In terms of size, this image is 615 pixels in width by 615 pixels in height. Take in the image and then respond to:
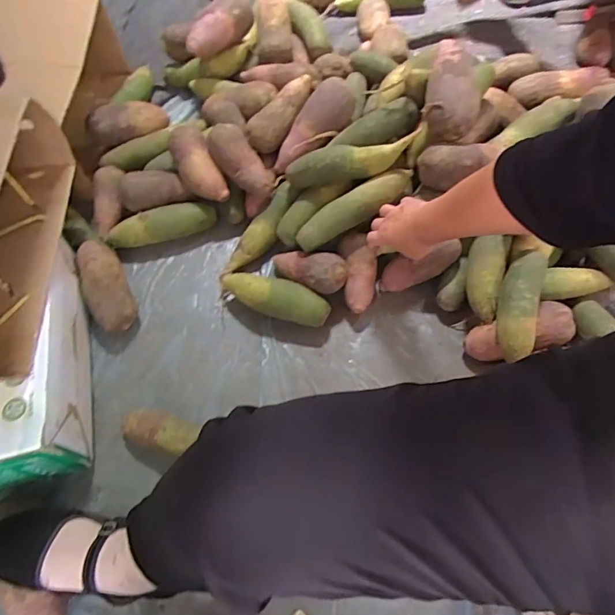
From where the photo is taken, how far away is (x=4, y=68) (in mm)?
754

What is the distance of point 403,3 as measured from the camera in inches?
42.80

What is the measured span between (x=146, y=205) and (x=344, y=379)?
472 millimetres

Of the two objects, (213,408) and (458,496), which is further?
(213,408)

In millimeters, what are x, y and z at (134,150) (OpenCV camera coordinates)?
(-329, -297, 831)

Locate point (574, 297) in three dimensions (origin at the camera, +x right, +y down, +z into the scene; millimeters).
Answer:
(436, -16, 715)

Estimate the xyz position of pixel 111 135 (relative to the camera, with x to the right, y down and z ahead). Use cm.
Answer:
(-37.4, -32.8, 83.7)

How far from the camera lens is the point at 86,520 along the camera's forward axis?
53.7cm

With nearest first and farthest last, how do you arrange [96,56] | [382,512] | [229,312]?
[382,512]
[229,312]
[96,56]

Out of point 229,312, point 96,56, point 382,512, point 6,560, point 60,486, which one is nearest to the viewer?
point 382,512

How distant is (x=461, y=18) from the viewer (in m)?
1.084

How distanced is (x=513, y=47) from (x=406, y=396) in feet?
3.601

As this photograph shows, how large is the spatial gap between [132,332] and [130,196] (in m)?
0.245

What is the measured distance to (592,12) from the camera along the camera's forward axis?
3.483 ft

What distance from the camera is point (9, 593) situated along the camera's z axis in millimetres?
521

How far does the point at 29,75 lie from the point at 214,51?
0.337m

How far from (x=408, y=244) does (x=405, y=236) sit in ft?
0.037

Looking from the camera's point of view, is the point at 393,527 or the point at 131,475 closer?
the point at 393,527

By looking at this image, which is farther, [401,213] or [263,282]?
[263,282]

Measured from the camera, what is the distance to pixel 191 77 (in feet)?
3.089

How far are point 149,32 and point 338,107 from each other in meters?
0.586

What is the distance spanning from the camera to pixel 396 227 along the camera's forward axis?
1.961ft

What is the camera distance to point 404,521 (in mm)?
255
